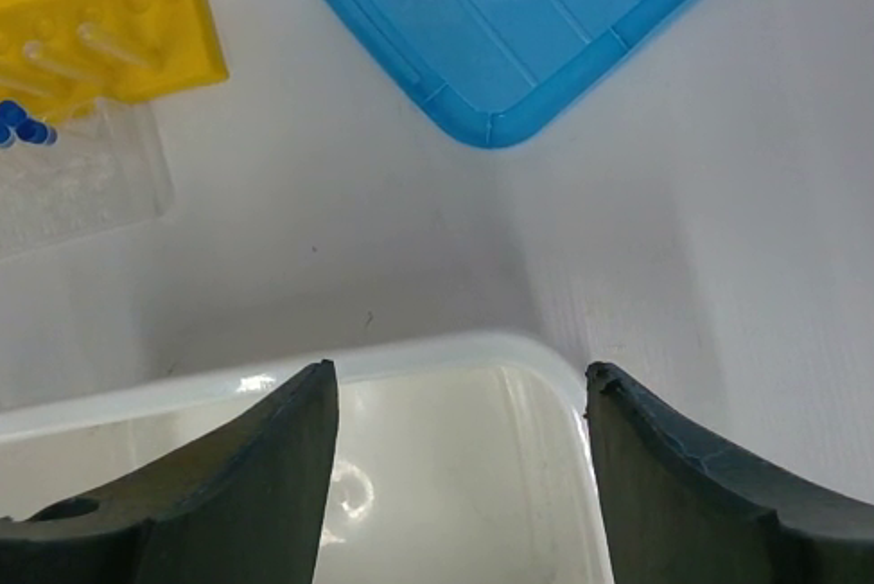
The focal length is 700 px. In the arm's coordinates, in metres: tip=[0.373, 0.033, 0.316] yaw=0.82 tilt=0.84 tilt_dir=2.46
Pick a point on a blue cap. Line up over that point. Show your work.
Blue cap: at (9, 110)
Where the gripper would land: (497, 297)
Offset right in the picture ≈ -0.263 m
Offset up in the picture ≈ 0.105 m
Picture right, in the arm's axes = (cos(yaw), sin(yaw)) = (cos(0.82), sin(0.82)) = (0.682, 0.731)
Picture up, in the arm's axes = (-sin(yaw), cos(yaw)) = (-0.731, 0.682)
Move = offset right × picture right + offset up × picture up = -0.263 × (0.682, 0.731) + 0.105 × (-0.731, 0.682) = (-0.256, -0.121) m
Target = tip + move = (0.373, 0.033) + (-0.256, -0.121) = (0.117, -0.088) m
Distance to move = √((-0.256)² + (-0.121)²) = 0.283 m
Lined up already (within 0.02 m)? 0.283 ≥ 0.02, so no
